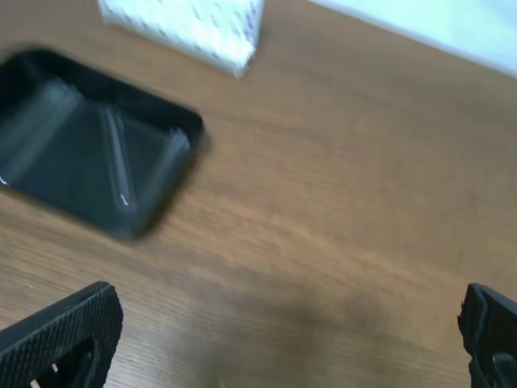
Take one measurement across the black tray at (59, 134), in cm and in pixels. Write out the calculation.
Actual size ~ 12.6 cm
Edge pixels: (39, 200), (94, 71)
Size in pixels = sqrt((94 - 39)**2 + (200 - 71)**2) = 140 px
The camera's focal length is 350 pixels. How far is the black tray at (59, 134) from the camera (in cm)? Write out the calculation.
Distance = focal length * actual size / size in pixels = 350 * 12.6 / 140 = 31.5 cm
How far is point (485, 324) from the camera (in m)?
0.086
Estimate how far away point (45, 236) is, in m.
0.278
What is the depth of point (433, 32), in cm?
52.9
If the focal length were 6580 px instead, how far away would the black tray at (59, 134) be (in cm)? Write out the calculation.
Distance = focal length * actual size / size in pixels = 6580 * 12.6 / 140 = 592.2 cm
